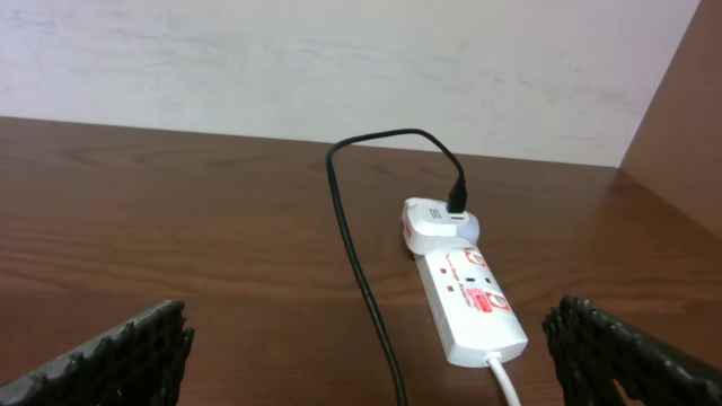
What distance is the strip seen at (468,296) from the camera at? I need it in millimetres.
309 mm, roughly.
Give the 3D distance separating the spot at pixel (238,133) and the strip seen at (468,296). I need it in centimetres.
Around 45.5 cm.
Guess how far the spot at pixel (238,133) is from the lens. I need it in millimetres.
Maybe 602 mm.
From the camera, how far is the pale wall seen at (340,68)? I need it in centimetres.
I'd say 56.0 cm.
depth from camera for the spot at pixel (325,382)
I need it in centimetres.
The depth is 25.3 cm.
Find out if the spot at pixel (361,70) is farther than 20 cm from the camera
yes
